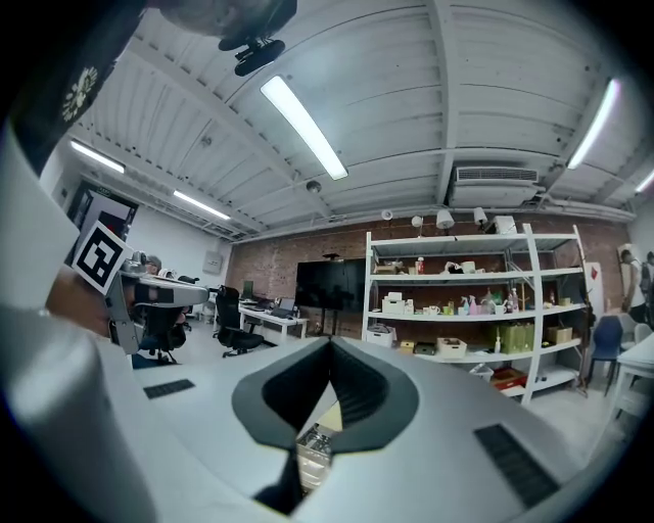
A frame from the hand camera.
[INFO] measured depth of pixel (223,274): 13.6 feet
[INFO] pixel (222,338) distance from lens: 5.3 feet
[INFO] depth order pixel (395,131) vs pixel (392,219) - farther: Pixel (392,219)
[INFO] nearer of pixel (194,206) and pixel (459,208): Pixel (459,208)
